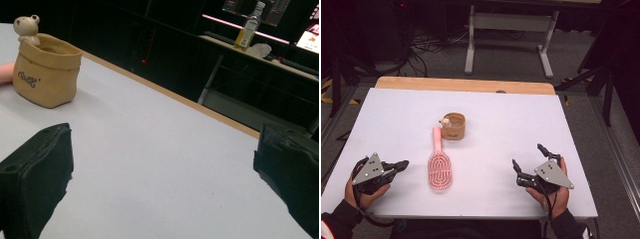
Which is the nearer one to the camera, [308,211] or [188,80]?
[308,211]

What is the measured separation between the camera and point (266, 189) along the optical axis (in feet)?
0.967

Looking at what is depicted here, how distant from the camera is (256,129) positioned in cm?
166.4

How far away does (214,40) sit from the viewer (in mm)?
1378

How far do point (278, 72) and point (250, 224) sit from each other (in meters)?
0.960

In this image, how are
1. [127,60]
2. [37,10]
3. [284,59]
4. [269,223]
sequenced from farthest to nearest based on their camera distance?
1. [127,60]
2. [284,59]
3. [37,10]
4. [269,223]

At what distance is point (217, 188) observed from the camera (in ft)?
0.860

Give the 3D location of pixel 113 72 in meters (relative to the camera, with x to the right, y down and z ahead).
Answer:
(-0.105, -0.105, 0.492)

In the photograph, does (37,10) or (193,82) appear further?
(193,82)

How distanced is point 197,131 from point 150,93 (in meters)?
0.139

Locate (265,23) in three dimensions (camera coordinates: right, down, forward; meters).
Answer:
(0.671, -0.613, 1.436)

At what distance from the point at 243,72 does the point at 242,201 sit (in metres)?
1.545

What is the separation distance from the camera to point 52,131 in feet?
0.271

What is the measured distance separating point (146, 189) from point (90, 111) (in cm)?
15.2

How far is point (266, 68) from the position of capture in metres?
1.034

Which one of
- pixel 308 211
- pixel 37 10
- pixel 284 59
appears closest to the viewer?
pixel 308 211

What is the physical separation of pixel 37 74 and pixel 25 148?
229mm

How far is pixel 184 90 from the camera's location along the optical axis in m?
1.797

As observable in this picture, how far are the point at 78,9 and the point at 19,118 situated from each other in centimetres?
133.4

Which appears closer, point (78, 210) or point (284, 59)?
point (78, 210)

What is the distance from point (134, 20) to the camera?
1171 millimetres

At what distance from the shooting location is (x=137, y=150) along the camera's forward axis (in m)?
0.272

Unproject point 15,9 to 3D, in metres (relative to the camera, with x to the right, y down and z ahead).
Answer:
(-0.800, -0.613, 1.162)
